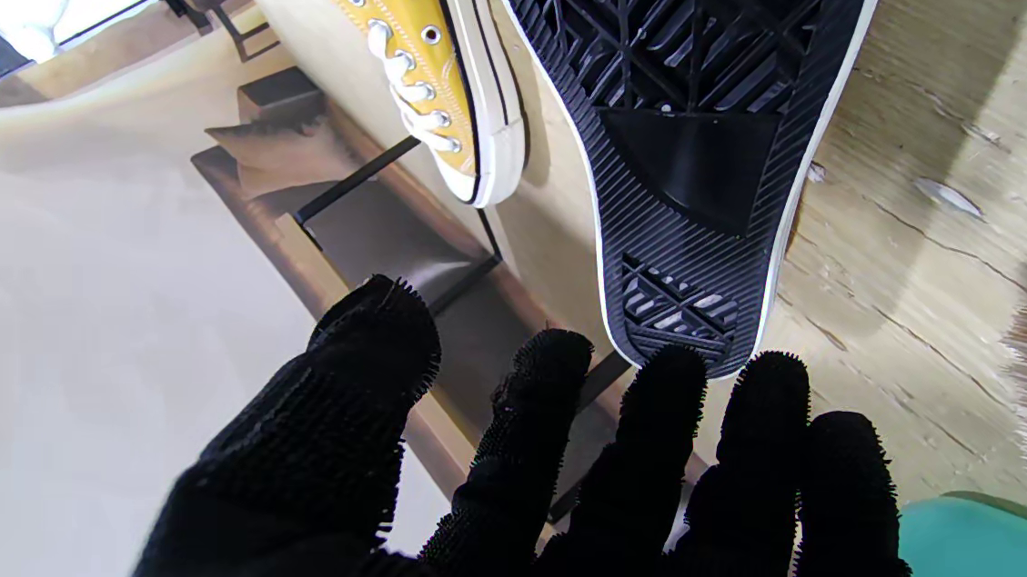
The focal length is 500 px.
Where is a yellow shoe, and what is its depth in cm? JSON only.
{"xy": [423, 18], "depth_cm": 24.5}
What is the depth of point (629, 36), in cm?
11.4
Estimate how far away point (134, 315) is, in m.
0.594
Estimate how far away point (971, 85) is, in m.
0.114
